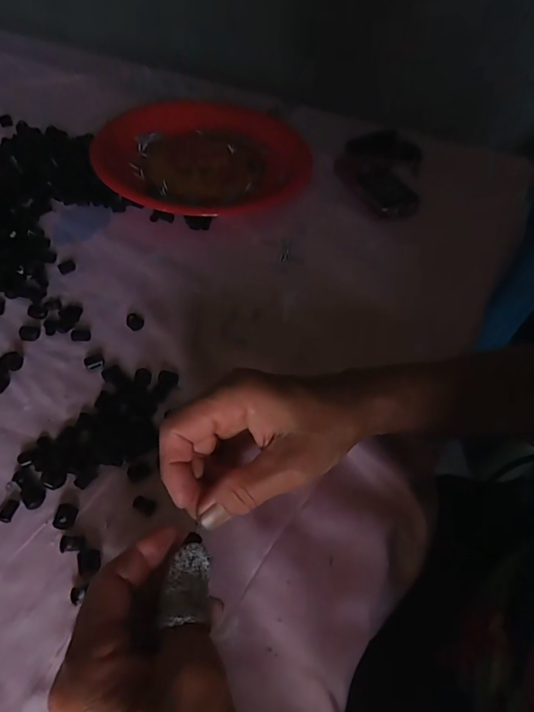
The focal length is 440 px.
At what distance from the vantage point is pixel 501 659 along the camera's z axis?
0.22 meters

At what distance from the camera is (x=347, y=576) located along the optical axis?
0.873ft

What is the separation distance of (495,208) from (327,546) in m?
0.46

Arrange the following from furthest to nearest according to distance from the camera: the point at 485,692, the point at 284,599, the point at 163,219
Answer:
1. the point at 163,219
2. the point at 284,599
3. the point at 485,692

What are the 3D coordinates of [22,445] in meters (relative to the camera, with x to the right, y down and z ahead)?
(-0.180, 0.066, 0.320)

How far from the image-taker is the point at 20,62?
72.5cm

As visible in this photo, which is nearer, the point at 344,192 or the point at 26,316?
the point at 26,316

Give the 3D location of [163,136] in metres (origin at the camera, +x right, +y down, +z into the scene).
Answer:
(-0.135, -0.287, 0.569)

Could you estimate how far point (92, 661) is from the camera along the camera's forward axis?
17.5 centimetres

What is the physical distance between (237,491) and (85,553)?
0.12 metres

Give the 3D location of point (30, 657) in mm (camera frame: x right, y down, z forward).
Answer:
(-132, 168, 243)

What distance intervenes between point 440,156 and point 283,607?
1.967 feet

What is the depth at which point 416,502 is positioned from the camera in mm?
292

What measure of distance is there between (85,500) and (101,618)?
0.12 meters

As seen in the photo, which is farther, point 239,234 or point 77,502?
point 239,234

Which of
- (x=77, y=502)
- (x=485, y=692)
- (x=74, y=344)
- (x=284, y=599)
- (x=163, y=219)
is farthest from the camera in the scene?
(x=163, y=219)

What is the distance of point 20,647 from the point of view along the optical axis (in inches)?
9.69

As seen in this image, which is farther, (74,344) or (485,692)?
(74,344)

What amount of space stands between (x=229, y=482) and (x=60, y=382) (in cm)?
19.5

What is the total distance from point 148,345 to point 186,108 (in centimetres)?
41.2

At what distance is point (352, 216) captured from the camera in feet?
1.59

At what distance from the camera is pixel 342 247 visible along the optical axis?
0.47 metres

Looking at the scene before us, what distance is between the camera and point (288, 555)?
0.27m
